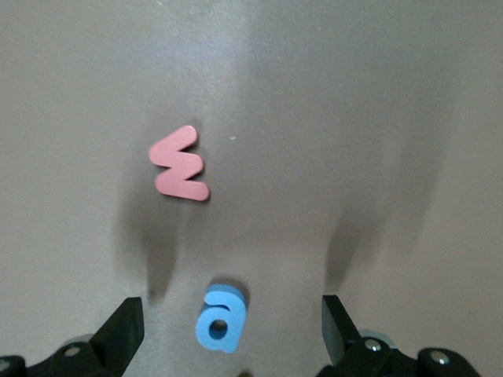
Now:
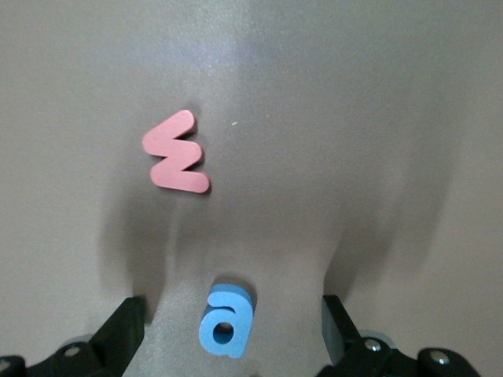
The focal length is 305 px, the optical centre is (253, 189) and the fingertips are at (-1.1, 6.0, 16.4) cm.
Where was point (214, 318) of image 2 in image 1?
[209, 316]
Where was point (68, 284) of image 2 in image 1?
[75, 282]
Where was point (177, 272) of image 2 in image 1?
[176, 273]
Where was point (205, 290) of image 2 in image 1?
[202, 290]
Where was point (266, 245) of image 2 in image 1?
[259, 249]
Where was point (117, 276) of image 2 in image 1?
[121, 275]
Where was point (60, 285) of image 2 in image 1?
[67, 283]
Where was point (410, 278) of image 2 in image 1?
[398, 268]
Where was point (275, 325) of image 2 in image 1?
[266, 323]
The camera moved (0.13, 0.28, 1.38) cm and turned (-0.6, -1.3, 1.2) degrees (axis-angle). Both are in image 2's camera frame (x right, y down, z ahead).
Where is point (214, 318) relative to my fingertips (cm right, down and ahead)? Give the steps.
Same point in image 1: (209, 316)
Lens distortion: small
With the camera's turn undone = (209, 316) rotated by (0.6, 1.3, -1.2) degrees = (219, 313)
Disparity in x = 219 - 214 = 5 px, too small to triangulate
Estimated depth: about 14.1 cm
Right of the camera = (x - centre x) * depth / focal length = (214 - 253) * 14.1 / 305 = -1.8 cm
Down from the camera = (y - centre y) * depth / focal length = (318 - 189) * 14.1 / 305 = 6.0 cm
Offset = (right, down, depth) - fingertips = (-1.8, 6.0, 14.1) - (-1.1, 6.0, 16.4) = (-0.7, 0.0, -2.3) cm
Between the fingers? yes
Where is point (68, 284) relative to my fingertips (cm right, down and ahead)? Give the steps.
Same point in image 1: (75, 282)
Lens distortion: small
With the camera's turn undone = (75, 282) rotated by (0.6, 1.3, -1.2) degrees = (87, 281)
Disparity in x = 87 - 68 = 19 px
Pixels from centre = 87 - 253 = -166 px
Depth = (focal length * move right - pixels from centre * move ahead) / disparity = (305 * 0.13 - (-166) * 1.38) / 19 = (39.65 - (-229.08)) / 19 = 268.73 / 19 = 14.1 cm
Right of the camera = (x - centre x) * depth / focal length = (68 - 253) * 14.1 / 305 = -8.6 cm
Down from the camera = (y - centre y) * depth / focal length = (284 - 189) * 14.1 / 305 = 4.4 cm
Offset = (right, down, depth) - fingertips = (-8.6, 4.4, 14.1) - (-1.1, 6.0, 16.4) = (-7.5, -1.6, -2.3) cm
Between the fingers? no
